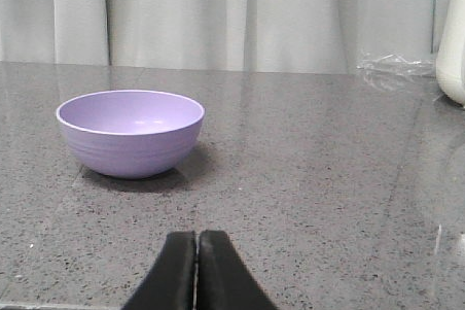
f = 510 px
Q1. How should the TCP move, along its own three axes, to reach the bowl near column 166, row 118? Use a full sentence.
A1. In the end effector's own frame, reaching the bowl near column 166, row 118 takes a move of 1.1 inches left, 3.6 inches down and 15.3 inches forward.

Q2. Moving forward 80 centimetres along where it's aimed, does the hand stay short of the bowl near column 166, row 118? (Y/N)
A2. N

